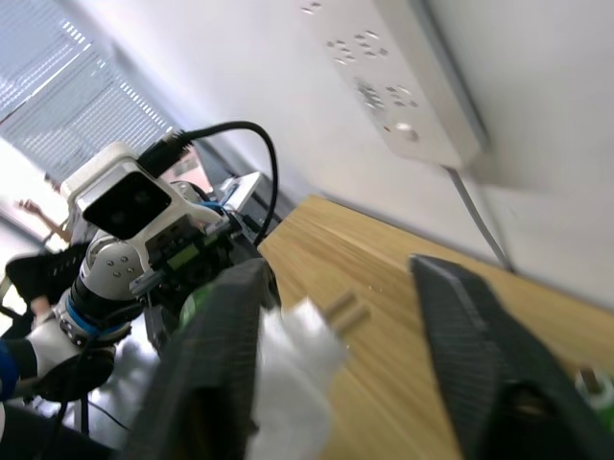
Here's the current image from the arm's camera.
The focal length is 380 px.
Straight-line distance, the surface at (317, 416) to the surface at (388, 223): 445 millimetres.
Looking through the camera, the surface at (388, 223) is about 568 millimetres away.
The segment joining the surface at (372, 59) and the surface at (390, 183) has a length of 221 millimetres.
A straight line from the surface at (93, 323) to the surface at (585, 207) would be 408 millimetres long.
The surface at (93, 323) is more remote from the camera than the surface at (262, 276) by 255 millimetres.
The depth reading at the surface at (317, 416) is 147 millimetres.
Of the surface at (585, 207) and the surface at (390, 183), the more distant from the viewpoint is the surface at (390, 183).
